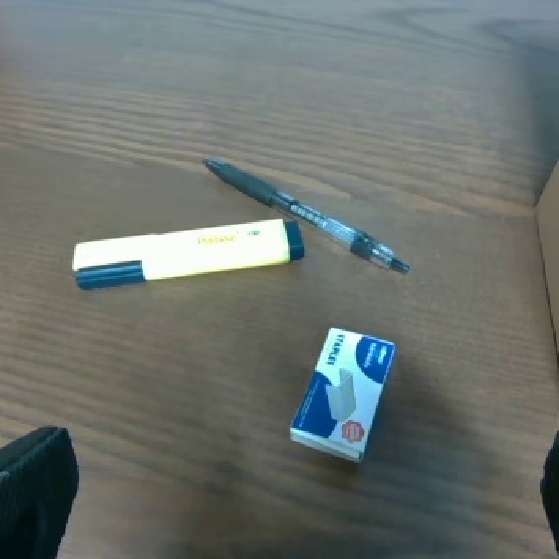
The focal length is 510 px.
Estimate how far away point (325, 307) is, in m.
0.259
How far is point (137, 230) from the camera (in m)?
0.289
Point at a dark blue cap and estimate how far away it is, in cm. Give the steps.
Location: (115, 274)
Edges: (75, 279), (143, 271)
Apparent size = sqrt((143 - 75)^2 + (279 - 271)^2) = 68 px
Actual size: about 3.3 cm
Distance = focal length * actual size / apparent size = 510 * 3.3 / 68 = 24.8 cm
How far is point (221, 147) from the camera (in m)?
0.338
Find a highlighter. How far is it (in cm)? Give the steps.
Location: (142, 259)
Edges: (73, 267), (301, 238)
Apparent size = sqrt((301 - 73)^2 + (267 - 238)^2) = 230 px
Actual size: about 11.6 cm
Distance = focal length * actual size / apparent size = 510 * 11.6 / 230 = 25.7 cm
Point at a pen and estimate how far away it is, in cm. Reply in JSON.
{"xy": [359, 243], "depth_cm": 27.9}
